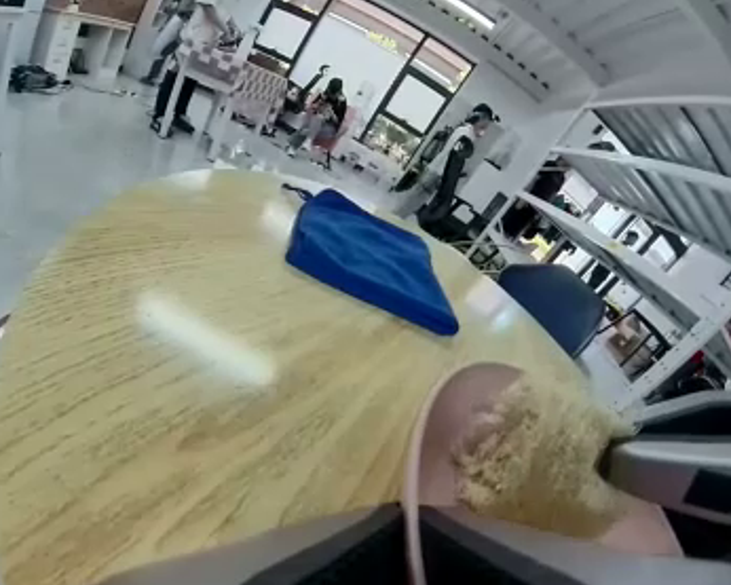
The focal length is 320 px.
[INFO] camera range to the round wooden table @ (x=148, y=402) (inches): 4
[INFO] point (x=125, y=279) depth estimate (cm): 14
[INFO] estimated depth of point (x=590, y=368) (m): 0.97
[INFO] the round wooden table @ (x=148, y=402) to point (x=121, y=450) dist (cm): 2
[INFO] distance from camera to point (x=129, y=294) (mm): 132
